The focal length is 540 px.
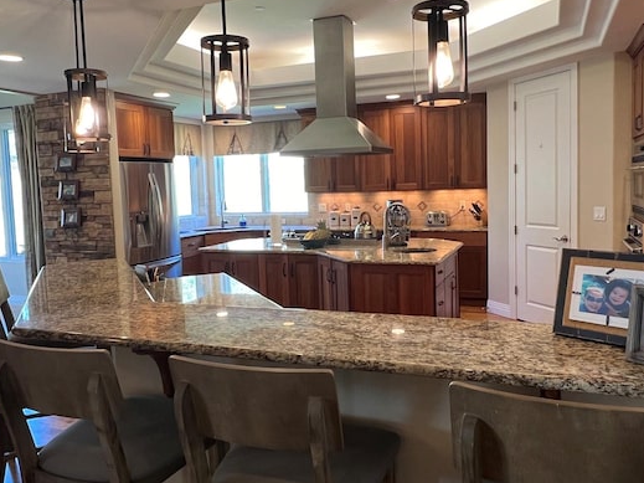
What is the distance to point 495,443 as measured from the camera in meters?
1.04

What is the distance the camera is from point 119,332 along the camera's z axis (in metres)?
1.70

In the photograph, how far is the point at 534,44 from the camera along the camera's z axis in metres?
4.54

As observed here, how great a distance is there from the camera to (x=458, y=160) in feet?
21.2

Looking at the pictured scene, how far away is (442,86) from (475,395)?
1.03 metres

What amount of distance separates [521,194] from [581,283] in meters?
4.37

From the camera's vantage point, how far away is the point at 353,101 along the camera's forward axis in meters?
5.02

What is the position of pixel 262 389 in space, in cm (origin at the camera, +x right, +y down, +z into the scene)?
(-13, 32, 117)

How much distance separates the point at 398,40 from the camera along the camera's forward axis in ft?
18.5

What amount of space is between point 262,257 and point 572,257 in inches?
155

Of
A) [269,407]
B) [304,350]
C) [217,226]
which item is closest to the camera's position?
[269,407]

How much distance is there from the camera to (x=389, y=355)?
53.5 inches

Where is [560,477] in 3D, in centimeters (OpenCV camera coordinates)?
(44, 44, 99)

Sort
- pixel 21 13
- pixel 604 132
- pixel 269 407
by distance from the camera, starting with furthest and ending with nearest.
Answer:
pixel 604 132, pixel 21 13, pixel 269 407

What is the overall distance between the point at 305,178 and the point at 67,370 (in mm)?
6153

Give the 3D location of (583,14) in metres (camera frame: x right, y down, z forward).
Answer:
(1.86, -1.62, 3.70)

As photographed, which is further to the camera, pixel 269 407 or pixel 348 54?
pixel 348 54

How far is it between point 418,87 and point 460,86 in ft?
14.5

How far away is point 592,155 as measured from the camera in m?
4.70

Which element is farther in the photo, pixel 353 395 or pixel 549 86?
pixel 549 86

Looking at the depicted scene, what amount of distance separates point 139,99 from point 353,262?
3239 millimetres

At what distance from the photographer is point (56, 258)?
5919 millimetres
